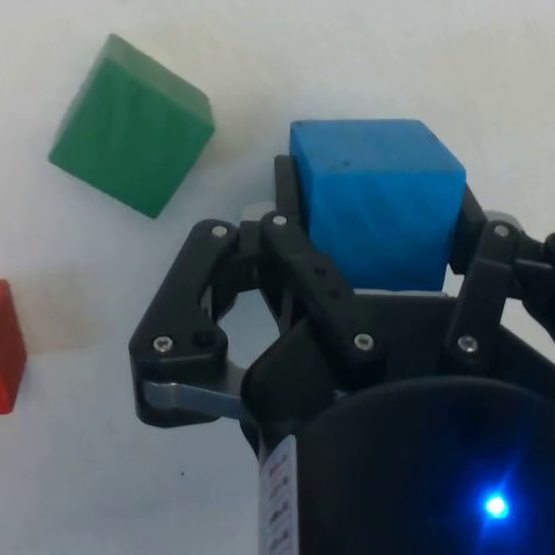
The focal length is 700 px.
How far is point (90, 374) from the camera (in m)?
0.396
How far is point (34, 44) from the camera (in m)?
0.306
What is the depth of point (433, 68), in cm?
33.8
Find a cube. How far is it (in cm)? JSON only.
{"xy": [138, 124], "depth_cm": 28.0}
